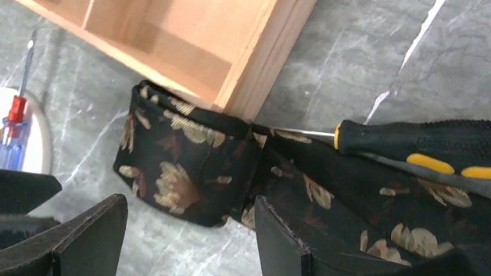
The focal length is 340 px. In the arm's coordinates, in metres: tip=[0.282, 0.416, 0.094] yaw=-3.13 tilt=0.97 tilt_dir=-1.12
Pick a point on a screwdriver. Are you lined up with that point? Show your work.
Screwdriver: pixel (471, 148)
Spot straight below the gripper: (230, 192)
Offset right in the picture ~ 0.105 m
Offset up in the picture ~ 0.024 m
Picture right, in the arm's axes = (cos(yaw), sin(yaw)) = (cos(-3.13), sin(-3.13)) = (-1.000, -0.012)
Picture up, in the arm's axes = (-sin(yaw), cos(yaw)) = (0.012, -1.000)
Move = offset right * picture right + offset up * picture up = 0.105 * (-1.000, -0.012) + 0.024 * (0.012, -1.000) = (-0.105, -0.025) m
Goal = tip + move = (0.282, 0.416) + (-0.105, -0.025) = (0.177, 0.391) m
Distance to move = sqrt((-0.105)**2 + (-0.025)**2) = 0.108 m
Lined up (within 0.02 m)? 0.108 >= 0.02, so no
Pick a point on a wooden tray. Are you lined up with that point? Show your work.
Wooden tray: pixel (200, 30)
Spot straight below the gripper: (230, 192)
Offset right in the picture ~ -0.038 m
Offset up in the picture ~ 0.102 m
Picture right, in the arm's axes = (cos(yaw), sin(yaw)) = (cos(-3.13), sin(-3.13)) = (-1.000, -0.012)
Picture up, in the arm's axes = (-sin(yaw), cos(yaw)) = (0.012, -1.000)
Move = offset right * picture right + offset up * picture up = -0.038 * (-1.000, -0.012) + 0.102 * (0.012, -1.000) = (0.039, -0.102) m
Goal = tip + move = (0.282, 0.416) + (0.039, -0.102) = (0.321, 0.314) m
Distance to move = sqrt(0.039**2 + (-0.102)**2) = 0.109 m
Lined up (within 0.02 m)? 0.109 >= 0.02, so no
